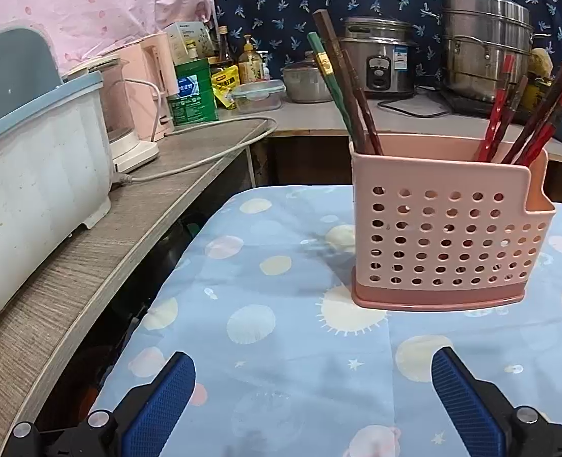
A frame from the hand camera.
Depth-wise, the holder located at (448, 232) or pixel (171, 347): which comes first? The holder located at (448, 232).
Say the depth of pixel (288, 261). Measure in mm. ~348 millimetres.
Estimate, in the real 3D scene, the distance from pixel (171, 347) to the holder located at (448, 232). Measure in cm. ~26.2 centimetres.
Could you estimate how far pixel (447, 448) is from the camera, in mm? ~153 millimetres.
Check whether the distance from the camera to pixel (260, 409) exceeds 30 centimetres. Nope.
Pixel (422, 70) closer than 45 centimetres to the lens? Nope.
